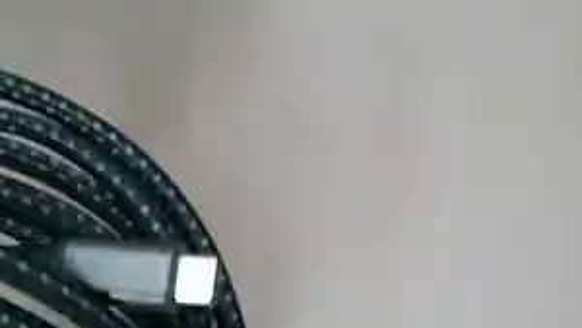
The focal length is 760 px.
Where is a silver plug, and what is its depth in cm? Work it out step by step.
Pixel: (150, 276)
Edges: (69, 270), (216, 280)
Apparent size = sqrt((216 - 69)^2 + (280 - 270)^2) = 147 px
Real size: about 2.6 cm
Distance from the camera = focal length * real size / apparent size = 760 * 2.6 / 147 = 13.4 cm
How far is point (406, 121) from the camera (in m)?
0.324
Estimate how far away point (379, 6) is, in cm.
30.9
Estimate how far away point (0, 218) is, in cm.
13.6
